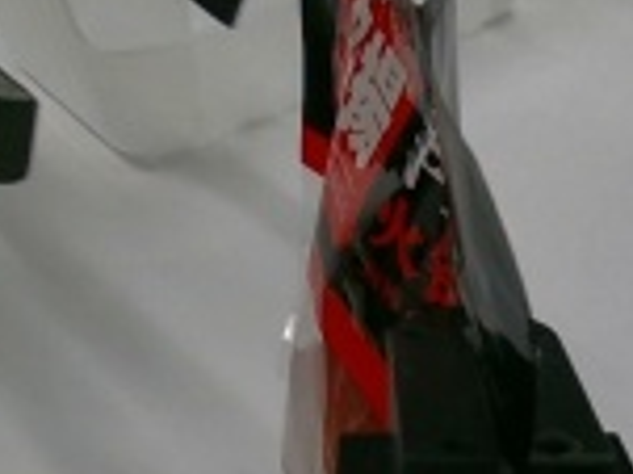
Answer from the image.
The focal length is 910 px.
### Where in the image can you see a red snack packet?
column 396, row 237

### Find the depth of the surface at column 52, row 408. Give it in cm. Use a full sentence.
Measured from the camera, the surface at column 52, row 408 is 26.8 centimetres away.

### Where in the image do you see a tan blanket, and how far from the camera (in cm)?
I don't see any tan blanket in this image.

